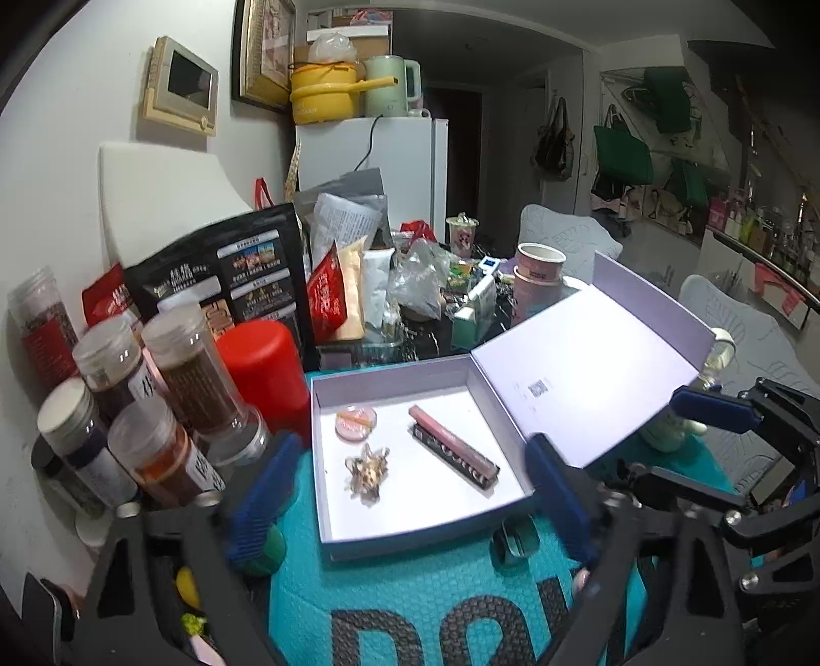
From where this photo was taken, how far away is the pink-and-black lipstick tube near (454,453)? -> 343 millimetres
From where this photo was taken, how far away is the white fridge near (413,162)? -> 926 millimetres
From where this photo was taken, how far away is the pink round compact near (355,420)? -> 394 millimetres
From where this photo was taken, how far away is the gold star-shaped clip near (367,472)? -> 310 millimetres
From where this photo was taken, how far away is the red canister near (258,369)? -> 286 millimetres
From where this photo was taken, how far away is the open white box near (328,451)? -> 364 millimetres
